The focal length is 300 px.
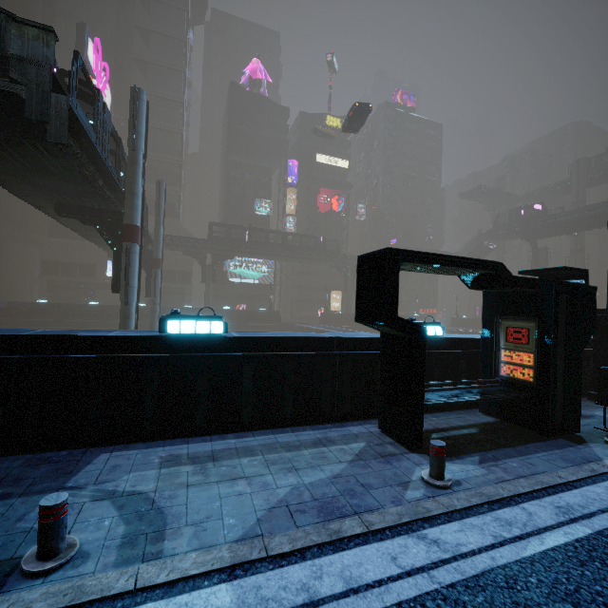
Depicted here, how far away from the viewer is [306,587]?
9.50 feet

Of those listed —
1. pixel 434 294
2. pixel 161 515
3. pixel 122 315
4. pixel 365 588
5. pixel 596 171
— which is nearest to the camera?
pixel 365 588

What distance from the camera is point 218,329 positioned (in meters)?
6.30

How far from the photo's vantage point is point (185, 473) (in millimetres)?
4746

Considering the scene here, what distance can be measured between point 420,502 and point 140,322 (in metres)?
45.6

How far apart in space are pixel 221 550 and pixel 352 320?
5255cm

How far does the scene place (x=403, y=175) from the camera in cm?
7088

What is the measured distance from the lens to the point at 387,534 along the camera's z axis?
3.66m

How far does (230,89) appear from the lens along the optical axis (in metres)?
57.4

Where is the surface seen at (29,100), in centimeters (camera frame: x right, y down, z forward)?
(-747, -555, 828)

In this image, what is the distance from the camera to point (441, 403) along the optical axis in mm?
6129

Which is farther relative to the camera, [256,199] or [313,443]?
[256,199]

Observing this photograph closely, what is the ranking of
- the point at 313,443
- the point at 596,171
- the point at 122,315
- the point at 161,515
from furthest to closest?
the point at 596,171
the point at 122,315
the point at 313,443
the point at 161,515

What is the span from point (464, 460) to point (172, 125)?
7003 cm

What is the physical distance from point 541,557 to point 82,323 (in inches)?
1925

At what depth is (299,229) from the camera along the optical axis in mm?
68562

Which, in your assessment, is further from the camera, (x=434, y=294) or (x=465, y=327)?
(x=434, y=294)

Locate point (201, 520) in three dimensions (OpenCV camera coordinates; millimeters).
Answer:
(-1256, 2659, 3740)

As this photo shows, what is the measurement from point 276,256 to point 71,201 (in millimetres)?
34625

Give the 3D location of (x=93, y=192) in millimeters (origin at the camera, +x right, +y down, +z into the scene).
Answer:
(-10632, -5640, 15359)

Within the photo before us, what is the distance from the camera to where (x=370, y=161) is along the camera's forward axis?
73750 millimetres

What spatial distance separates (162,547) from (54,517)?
1.12m

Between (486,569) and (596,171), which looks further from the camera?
(596,171)
